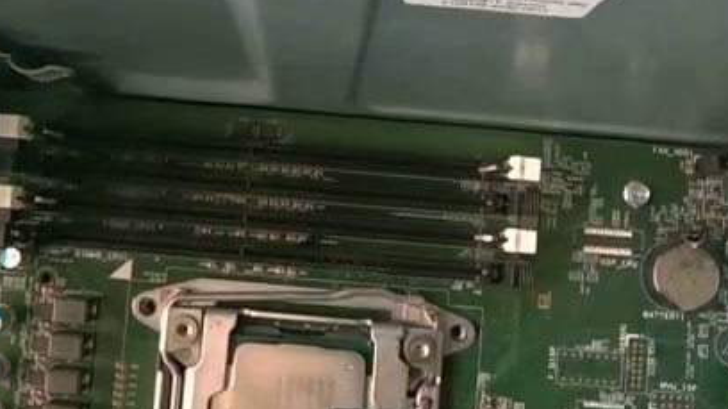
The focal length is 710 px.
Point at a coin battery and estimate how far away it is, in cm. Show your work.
Position in the image: (677, 272)
Edges: (641, 274), (721, 274)
Span in the image = 721 - 641 = 80 px
True span ≈ 2.3 cm
Distance = focal length * true span / span in the image = 710 * 2.3 / 80 = 20.4 cm
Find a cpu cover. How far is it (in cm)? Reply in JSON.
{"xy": [184, 367], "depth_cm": 21.0}
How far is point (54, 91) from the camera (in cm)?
21.8
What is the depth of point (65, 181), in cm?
21.4
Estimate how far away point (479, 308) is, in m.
0.215
